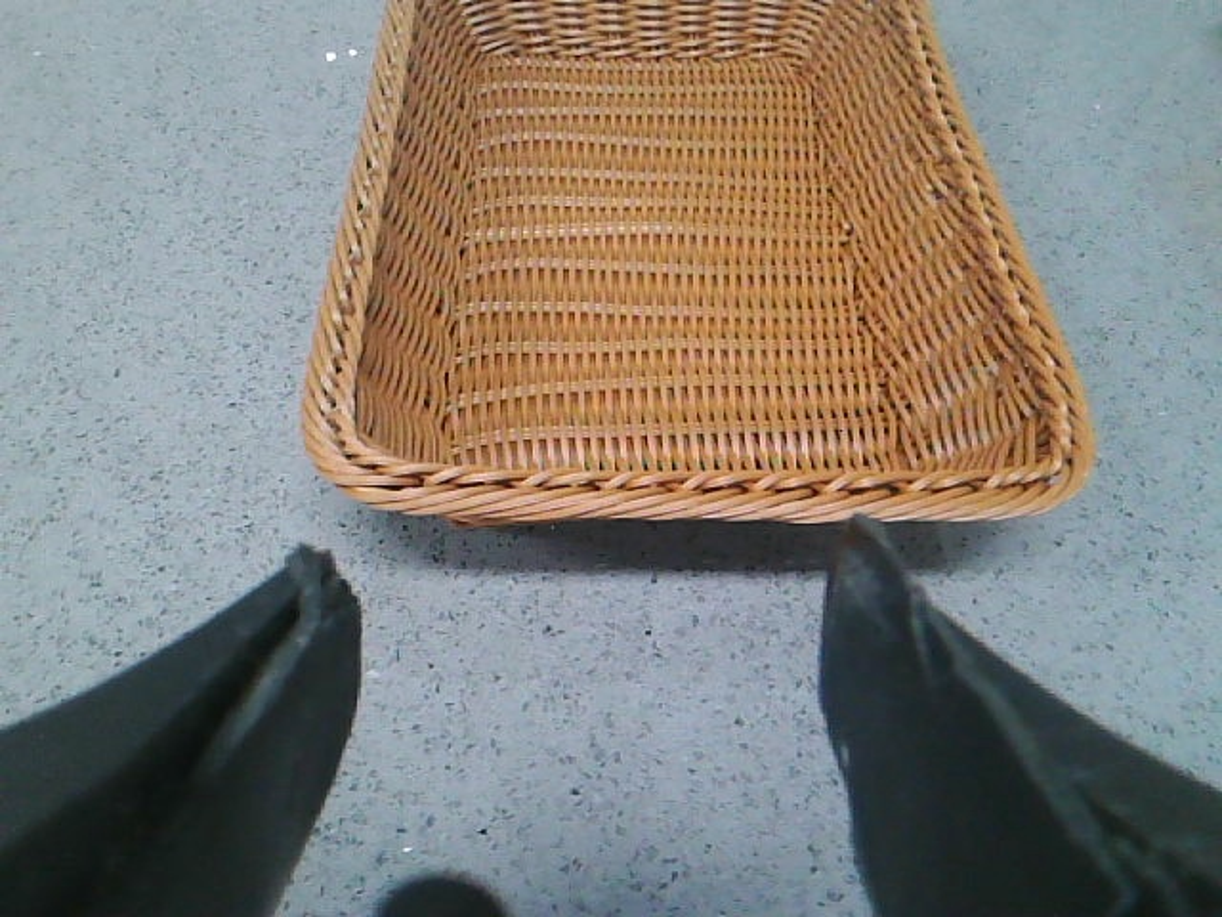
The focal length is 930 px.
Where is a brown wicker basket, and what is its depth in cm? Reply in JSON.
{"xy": [680, 258], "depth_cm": 40.2}
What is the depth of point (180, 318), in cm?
38.7
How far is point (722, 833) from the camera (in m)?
0.277
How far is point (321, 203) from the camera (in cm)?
43.4
